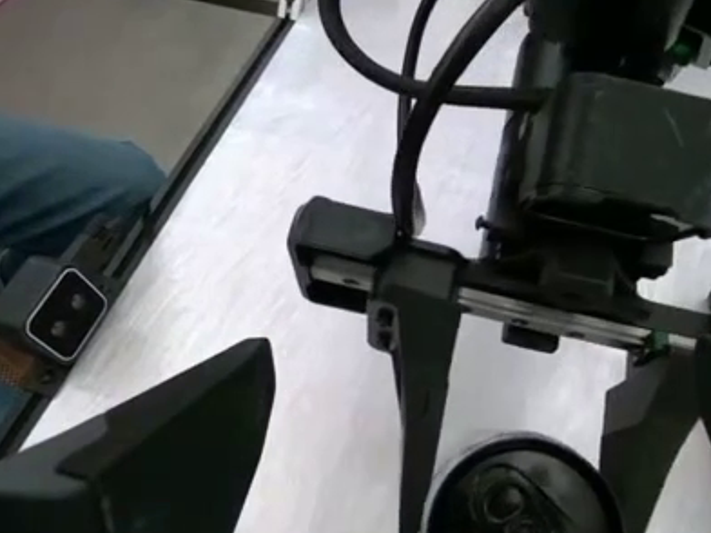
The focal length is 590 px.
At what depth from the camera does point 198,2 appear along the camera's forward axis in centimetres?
181.4

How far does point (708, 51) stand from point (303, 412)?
0.264 meters

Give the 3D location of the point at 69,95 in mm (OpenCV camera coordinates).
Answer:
(-731, -443, 1631)

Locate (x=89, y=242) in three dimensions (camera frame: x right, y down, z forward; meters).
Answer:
(-0.154, -0.014, 0.366)

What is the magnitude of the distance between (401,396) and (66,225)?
608 millimetres

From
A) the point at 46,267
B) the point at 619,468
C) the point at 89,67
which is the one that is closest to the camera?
the point at 619,468

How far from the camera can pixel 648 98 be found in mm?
141

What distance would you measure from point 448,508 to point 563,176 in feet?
0.325

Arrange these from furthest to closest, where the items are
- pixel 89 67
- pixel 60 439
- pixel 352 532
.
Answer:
pixel 89 67 → pixel 352 532 → pixel 60 439

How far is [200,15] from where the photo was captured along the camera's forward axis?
178.0cm

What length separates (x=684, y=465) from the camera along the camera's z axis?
0.303 meters

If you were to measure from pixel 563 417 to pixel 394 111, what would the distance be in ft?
0.861

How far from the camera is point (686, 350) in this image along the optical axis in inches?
7.16

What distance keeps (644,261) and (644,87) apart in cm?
6.1

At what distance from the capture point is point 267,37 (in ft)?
1.705

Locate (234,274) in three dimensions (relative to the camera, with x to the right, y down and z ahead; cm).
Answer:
(-7.6, 0.6, 39.3)

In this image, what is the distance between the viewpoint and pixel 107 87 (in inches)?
64.49

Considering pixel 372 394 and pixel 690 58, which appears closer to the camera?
pixel 690 58

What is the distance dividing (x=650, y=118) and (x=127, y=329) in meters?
0.326

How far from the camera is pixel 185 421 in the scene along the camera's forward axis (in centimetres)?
7.8

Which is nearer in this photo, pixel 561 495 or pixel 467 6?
pixel 561 495

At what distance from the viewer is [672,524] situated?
0.288 meters

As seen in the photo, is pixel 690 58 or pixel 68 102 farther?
pixel 68 102
